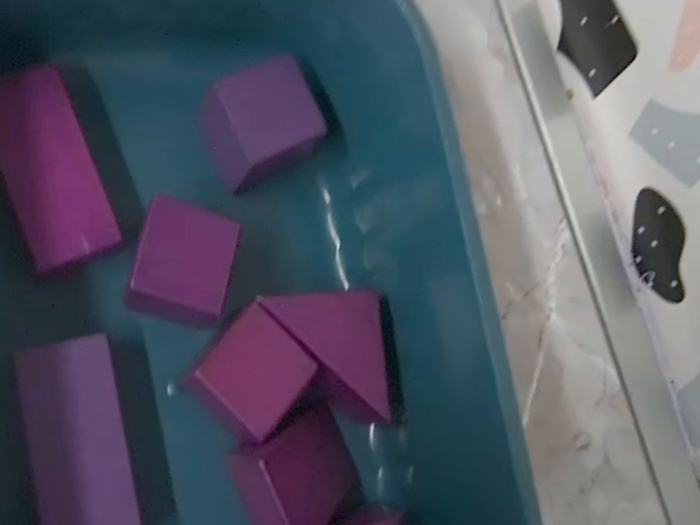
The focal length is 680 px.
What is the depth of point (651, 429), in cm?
30.8
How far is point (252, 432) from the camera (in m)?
0.201
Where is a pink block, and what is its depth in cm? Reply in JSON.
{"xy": [26, 113], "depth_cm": 21.0}
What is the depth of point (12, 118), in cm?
20.9
